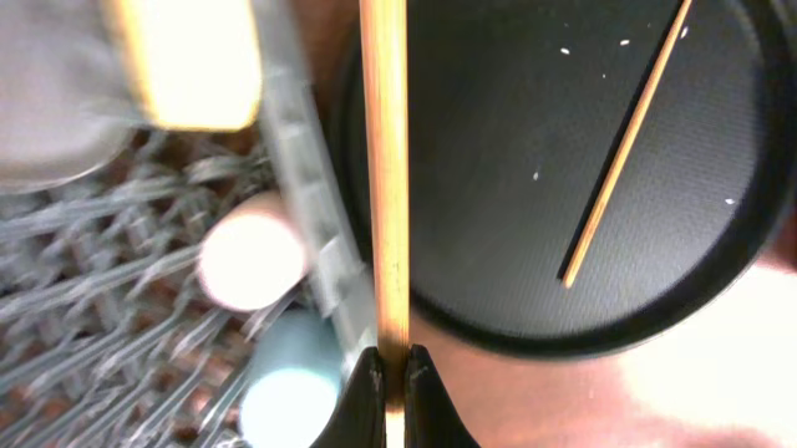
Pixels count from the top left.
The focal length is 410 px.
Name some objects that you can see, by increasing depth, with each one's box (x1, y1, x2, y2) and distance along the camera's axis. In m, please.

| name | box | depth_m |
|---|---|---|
| yellow sponge | [105, 0, 263, 131] | 0.217 |
| pink cup | [197, 192, 309, 311] | 0.244 |
| light blue cup | [239, 310, 342, 448] | 0.257 |
| black frying pan | [330, 0, 797, 356] | 0.326 |

